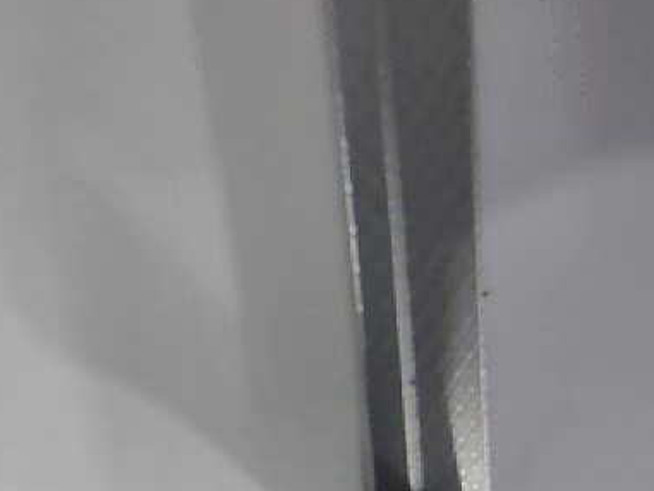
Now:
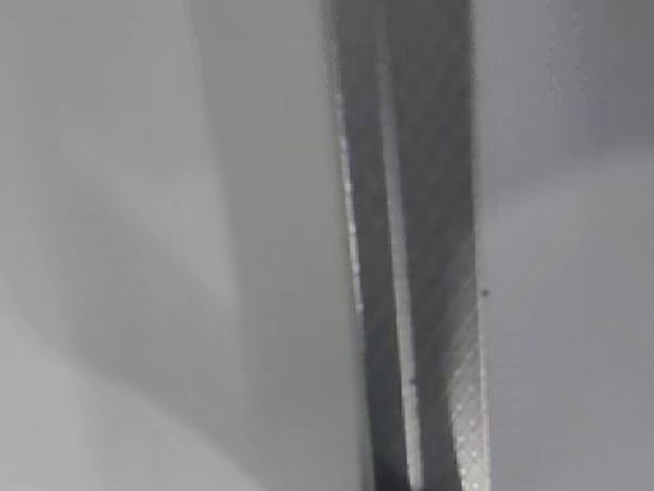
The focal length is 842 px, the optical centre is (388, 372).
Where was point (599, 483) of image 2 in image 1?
out of view
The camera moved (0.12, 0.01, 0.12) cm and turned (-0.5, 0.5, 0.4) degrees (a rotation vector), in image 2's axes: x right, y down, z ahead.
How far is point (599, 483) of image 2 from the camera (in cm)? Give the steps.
Match in image 1: out of view, so can't triangulate
Depth by eye ≈ 11.6 cm
